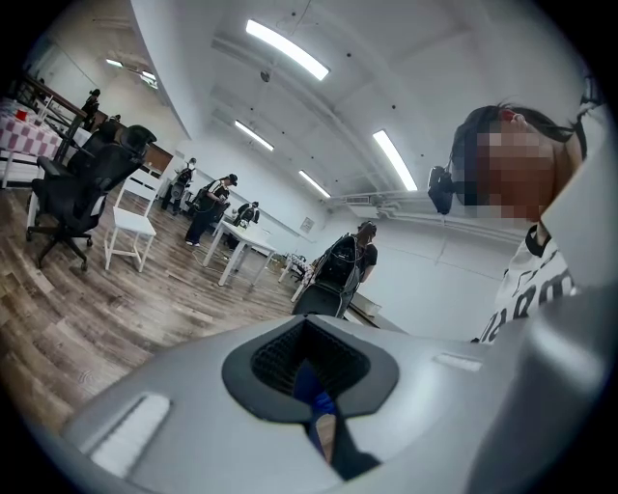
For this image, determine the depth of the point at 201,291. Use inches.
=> 56 in
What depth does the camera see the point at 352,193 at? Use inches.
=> 180 in
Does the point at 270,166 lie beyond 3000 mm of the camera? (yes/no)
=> yes
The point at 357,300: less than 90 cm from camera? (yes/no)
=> no
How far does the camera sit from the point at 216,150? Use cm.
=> 392 cm
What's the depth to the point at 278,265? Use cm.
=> 536 cm
